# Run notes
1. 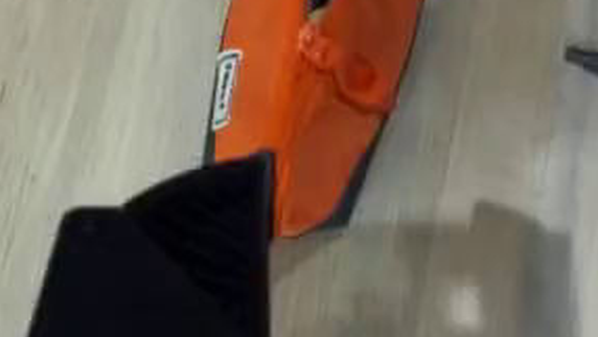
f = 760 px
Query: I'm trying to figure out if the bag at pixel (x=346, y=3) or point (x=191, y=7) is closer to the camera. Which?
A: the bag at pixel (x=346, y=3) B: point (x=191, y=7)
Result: A
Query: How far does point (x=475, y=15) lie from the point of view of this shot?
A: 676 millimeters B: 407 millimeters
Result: B
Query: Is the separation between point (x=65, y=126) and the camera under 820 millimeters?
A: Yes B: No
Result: A
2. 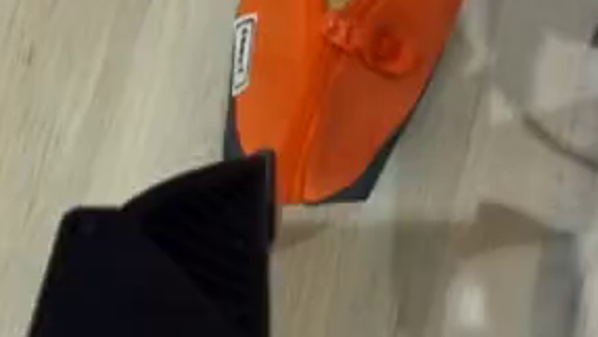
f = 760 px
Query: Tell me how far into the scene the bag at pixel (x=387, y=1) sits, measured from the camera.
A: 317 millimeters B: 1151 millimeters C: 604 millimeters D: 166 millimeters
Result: A
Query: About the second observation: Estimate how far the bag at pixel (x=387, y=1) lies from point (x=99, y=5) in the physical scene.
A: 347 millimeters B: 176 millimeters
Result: B
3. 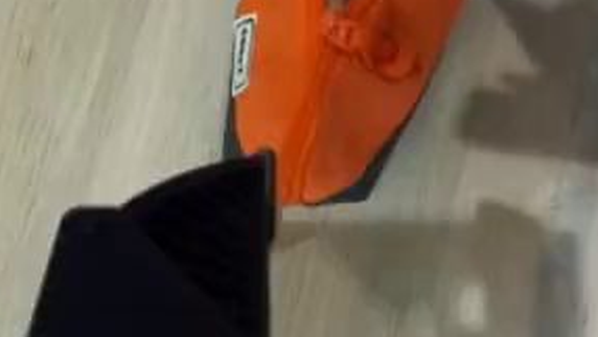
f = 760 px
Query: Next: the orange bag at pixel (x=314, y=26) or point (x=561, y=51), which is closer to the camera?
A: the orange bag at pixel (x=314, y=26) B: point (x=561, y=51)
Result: A
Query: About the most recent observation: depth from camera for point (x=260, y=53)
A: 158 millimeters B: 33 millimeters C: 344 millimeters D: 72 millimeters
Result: C
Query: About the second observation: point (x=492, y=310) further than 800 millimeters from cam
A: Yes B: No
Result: B
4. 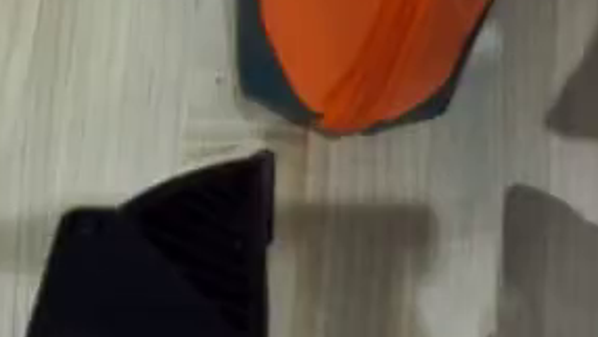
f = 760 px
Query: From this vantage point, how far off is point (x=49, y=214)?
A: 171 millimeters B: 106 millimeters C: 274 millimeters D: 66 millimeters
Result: C
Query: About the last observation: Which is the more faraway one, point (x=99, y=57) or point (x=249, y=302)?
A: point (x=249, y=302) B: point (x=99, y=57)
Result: B
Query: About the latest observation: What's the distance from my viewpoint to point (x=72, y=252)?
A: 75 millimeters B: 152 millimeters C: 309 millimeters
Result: B
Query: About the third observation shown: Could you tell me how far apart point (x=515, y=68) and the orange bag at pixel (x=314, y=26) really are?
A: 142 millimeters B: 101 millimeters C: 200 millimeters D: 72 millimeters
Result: A
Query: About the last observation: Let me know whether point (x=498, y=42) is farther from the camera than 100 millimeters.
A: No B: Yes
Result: B
